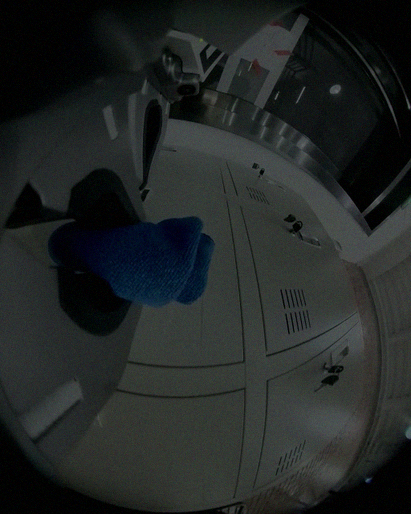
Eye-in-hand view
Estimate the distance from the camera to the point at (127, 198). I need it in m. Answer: Maybe 0.063 metres.
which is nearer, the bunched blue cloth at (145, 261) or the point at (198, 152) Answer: It's the bunched blue cloth at (145, 261).
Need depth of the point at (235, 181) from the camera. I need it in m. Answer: I'd say 0.308 metres.
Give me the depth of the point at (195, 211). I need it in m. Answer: Somewhere near 0.194 metres.
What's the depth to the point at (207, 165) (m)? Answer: About 0.321 metres from the camera.
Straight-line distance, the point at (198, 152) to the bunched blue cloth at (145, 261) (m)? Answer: About 0.512 metres.
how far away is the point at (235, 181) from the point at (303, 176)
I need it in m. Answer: The distance is about 0.470 metres.
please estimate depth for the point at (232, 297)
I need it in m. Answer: Estimated at 0.138 metres.
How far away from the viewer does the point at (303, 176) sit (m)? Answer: Close to 0.451 metres.
